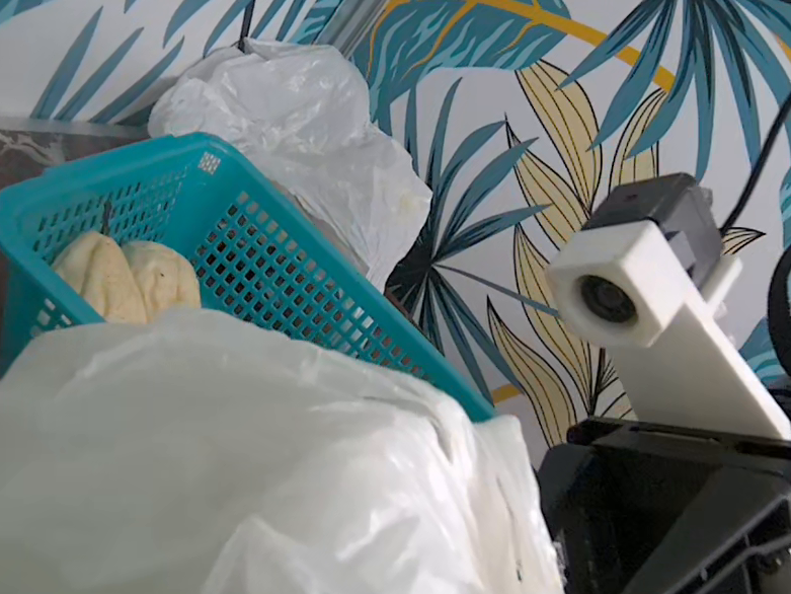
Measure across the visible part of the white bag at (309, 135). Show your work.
Actual size ≈ 28.6 cm
Endpoints: (200, 62), (426, 215)
Size in the image = √((426 - 200)² + (215 - 62)²) = 273 px
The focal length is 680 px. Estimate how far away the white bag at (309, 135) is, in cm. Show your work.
Distance from the camera = focal length × actual size / size in the image = 680 × 28.6 / 273 = 71.2 cm
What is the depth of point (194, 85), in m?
0.680
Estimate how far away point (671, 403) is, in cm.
23.0
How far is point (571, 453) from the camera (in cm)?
25.0
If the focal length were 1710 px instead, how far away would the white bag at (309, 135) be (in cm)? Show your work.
Distance from the camera = focal length × actual size / size in the image = 1710 × 28.6 / 273 = 179.1 cm
